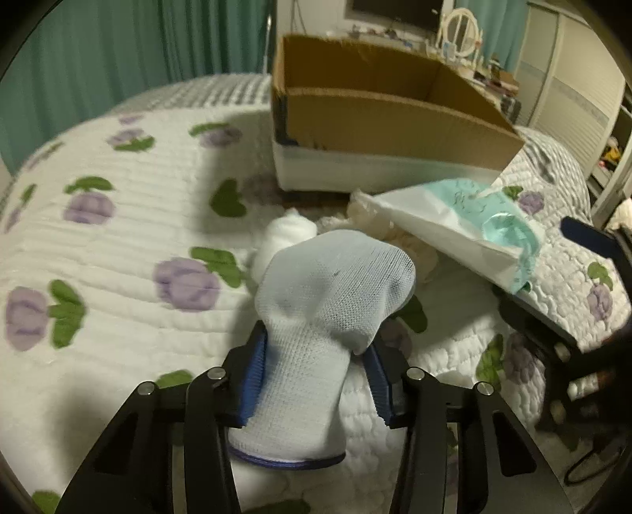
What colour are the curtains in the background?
The curtains are teal.
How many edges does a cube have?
Twelve edges
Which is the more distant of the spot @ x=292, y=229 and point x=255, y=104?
Point x=255, y=104
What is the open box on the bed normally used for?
It is normally used for storing or shipping things.
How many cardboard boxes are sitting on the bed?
There is one cardboard box on the bed.
